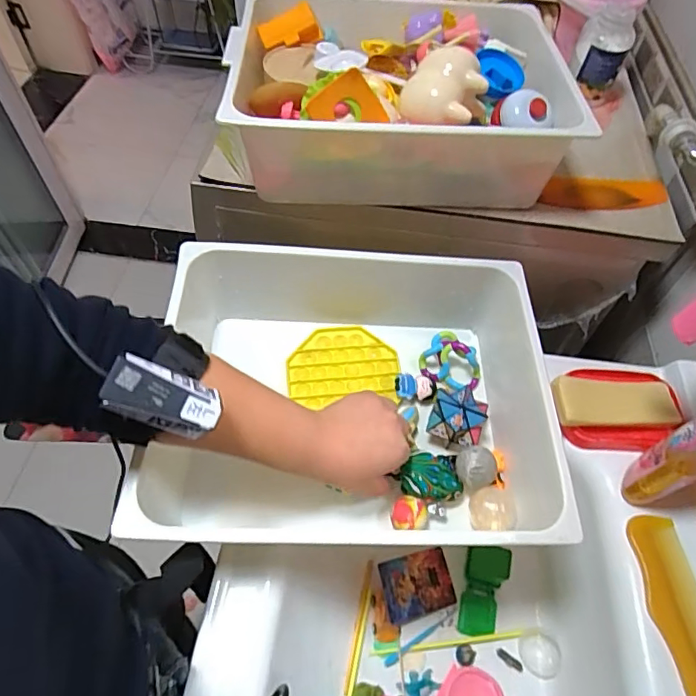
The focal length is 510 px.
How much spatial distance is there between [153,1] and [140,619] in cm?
262.5

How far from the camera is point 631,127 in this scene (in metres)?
0.68

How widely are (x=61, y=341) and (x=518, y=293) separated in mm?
430

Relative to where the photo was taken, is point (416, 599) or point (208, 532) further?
point (416, 599)

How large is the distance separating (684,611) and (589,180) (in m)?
0.45

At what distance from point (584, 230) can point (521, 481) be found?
279 millimetres

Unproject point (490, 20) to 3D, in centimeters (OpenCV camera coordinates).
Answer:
(17.9, -41.2, 61.0)

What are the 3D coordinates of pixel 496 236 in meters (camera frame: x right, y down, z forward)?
(0.173, -0.131, 0.581)

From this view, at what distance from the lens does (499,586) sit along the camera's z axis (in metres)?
0.60

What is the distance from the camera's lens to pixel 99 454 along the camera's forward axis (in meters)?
1.41

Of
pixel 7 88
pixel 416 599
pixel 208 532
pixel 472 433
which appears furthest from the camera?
pixel 7 88

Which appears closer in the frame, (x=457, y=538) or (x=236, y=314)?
(x=457, y=538)

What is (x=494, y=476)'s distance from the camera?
511 millimetres

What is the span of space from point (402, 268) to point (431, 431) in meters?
0.18

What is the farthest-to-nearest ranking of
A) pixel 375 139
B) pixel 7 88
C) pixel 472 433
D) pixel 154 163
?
pixel 154 163
pixel 7 88
pixel 472 433
pixel 375 139

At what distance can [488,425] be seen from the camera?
1.841 feet

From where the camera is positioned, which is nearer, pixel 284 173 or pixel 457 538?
pixel 457 538

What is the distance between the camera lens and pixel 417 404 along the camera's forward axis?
22.61 inches

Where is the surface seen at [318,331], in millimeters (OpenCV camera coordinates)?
(-34, -22, 605)

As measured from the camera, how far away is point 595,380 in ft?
1.84

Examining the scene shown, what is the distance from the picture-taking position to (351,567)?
0.58 meters

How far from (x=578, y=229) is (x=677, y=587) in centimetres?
37.0

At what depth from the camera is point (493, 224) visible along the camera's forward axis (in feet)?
1.86
